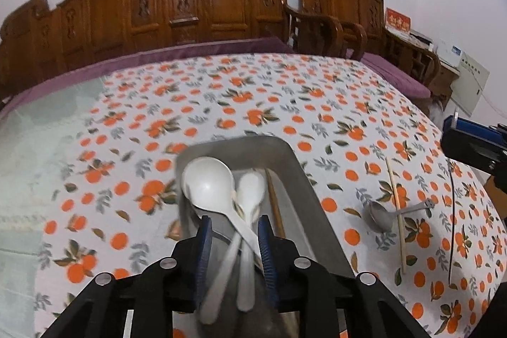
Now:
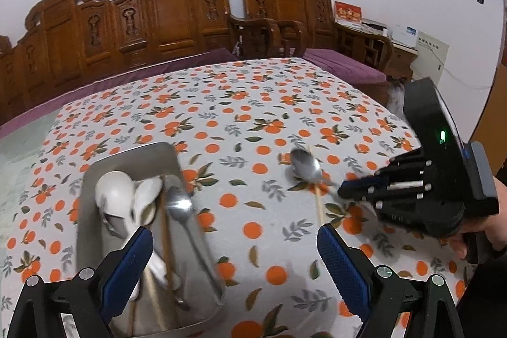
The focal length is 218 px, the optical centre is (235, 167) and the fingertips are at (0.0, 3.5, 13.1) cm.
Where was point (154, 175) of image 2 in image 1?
[247, 167]
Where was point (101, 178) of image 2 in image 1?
[191, 163]
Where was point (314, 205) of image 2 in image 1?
[396, 218]
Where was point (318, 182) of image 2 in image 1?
[398, 196]
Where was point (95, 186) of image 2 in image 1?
[183, 172]
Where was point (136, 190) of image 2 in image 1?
[238, 183]
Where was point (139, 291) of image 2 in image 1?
[254, 301]
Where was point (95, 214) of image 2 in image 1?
[183, 207]
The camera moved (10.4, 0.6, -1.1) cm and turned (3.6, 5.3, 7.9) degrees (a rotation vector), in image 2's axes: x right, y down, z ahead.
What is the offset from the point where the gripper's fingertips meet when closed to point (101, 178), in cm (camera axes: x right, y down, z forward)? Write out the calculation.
In image 1: (191, 163)
Lens distortion: too large to triangulate
Estimated depth ~ 24.5 cm
Right of the camera ~ -17.4 cm
Down from the camera ~ 1.4 cm
Offset = (right, down, depth) - fingertips = (-17.4, 1.4, 24.5) - (0.0, 3.5, 13.1) = (-17.4, -2.1, 11.4) cm
Between the fingers? no
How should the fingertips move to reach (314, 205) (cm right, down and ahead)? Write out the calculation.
In image 1: (396, 218)
Lens distortion: too large to triangulate
Estimated depth ~ 24.9 cm
Right of the camera ~ 9.5 cm
Down from the camera ~ 4.6 cm
Offset = (right, down, depth) - fingertips = (9.5, 4.6, 24.9) - (0.0, 3.5, 13.1) = (9.5, 1.1, 11.8) cm
Between the fingers? no
